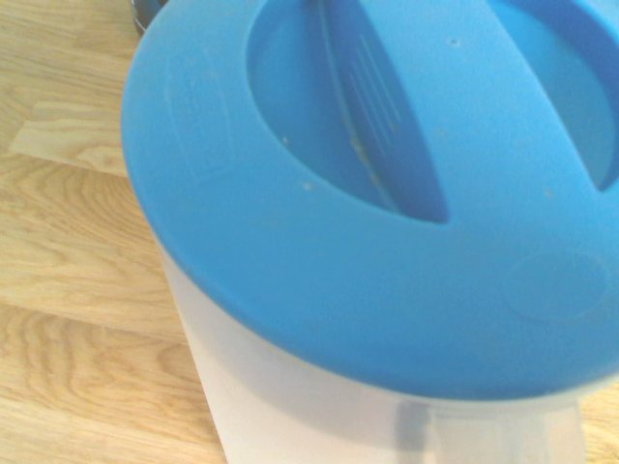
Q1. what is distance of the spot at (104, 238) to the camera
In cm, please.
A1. 34.7 centimeters.

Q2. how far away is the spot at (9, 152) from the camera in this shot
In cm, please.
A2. 37.0 centimeters.

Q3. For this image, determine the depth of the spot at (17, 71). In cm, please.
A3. 40.0 centimeters.

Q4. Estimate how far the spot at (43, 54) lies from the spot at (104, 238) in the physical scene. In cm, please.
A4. 15.3 centimeters.

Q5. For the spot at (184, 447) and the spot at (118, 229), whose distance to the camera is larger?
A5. The spot at (118, 229).

